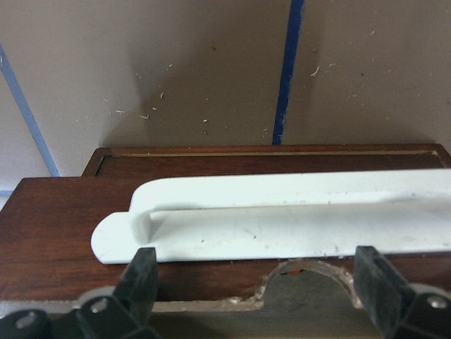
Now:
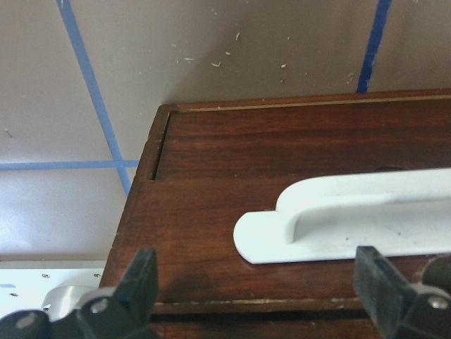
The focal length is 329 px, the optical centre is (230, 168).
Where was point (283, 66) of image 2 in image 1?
[205, 120]
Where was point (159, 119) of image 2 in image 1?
[93, 163]
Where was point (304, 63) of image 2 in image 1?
[223, 119]
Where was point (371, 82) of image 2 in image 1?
[283, 136]
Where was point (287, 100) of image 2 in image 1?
[210, 149]
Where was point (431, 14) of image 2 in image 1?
[328, 86]
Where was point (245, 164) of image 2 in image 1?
hidden
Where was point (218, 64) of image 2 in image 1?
[146, 116]
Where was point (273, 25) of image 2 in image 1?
[192, 88]
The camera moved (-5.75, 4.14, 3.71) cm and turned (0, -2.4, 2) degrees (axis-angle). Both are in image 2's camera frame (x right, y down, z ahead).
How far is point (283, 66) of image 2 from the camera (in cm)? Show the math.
In image 1: (205, 120)
Lens distortion: small
With the camera's turn undone = (205, 120) rotated by (0, 2.4, -2) degrees = (217, 121)
Disparity in x = 217 − 283 = -66 px
Pixels from centre = 217 − 230 = -13 px
Depth = (focal length × move right − pixels from centre × move ahead) ÷ disparity = (329 × (-5.75) − (-13) × 3.71) ÷ (-66) = (-1891.75 − (-48.23)) ÷ (-66) = -1843.52 ÷ (-66) = 27.9 cm
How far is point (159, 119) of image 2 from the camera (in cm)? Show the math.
In image 1: (93, 163)
Lens distortion: small
With the camera's turn undone = (93, 163) rotated by (0, 2.4, -2) degrees = (109, 168)
Disparity in x = 109 − 159 = -50 px
Pixels from centre = 109 − 230 = -121 px
Depth = (focal length × move right − pixels from centre × move ahead) ÷ disparity = (329 × (-5.75) − (-121) × 3.71) ÷ (-50) = (-1891.75 − (-448.91)) ÷ (-50) = -1442.84 ÷ (-50) = 28.9 cm
